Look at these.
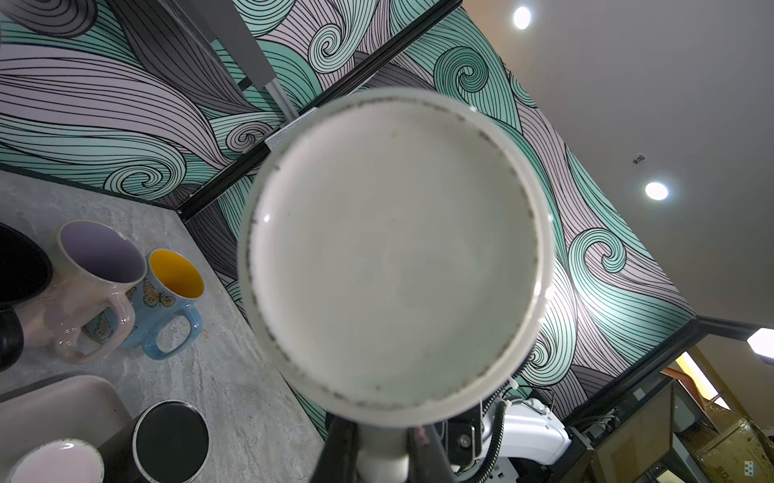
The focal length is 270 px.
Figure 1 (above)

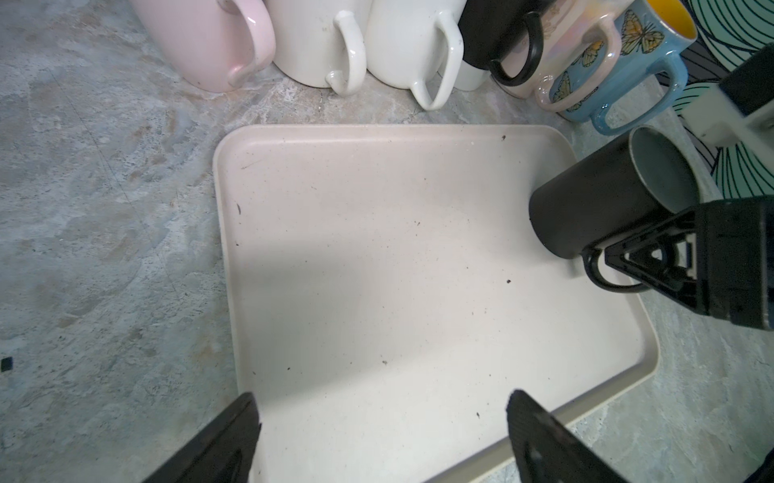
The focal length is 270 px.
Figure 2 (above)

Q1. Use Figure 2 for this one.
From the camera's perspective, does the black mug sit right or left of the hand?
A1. right

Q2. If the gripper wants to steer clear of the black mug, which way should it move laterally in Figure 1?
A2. right

